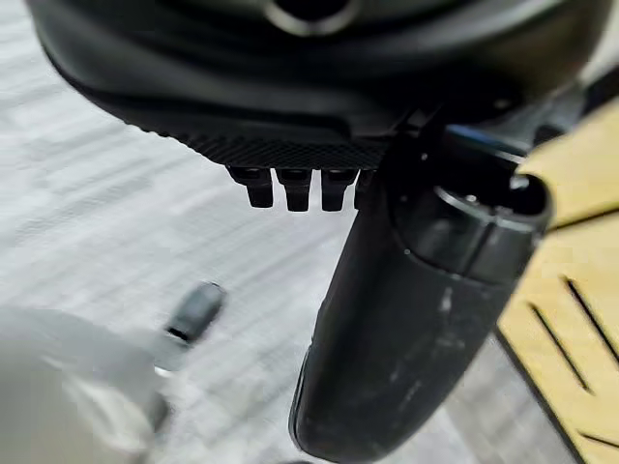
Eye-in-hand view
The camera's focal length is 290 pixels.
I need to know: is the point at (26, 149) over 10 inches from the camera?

yep

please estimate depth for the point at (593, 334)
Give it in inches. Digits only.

19.2

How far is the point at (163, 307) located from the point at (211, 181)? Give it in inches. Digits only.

11.4

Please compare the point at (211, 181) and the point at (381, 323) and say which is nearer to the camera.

point at (381, 323)

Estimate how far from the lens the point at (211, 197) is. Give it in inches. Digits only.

26.2

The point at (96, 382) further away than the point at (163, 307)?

nope

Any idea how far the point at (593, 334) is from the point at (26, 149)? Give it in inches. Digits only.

43.8

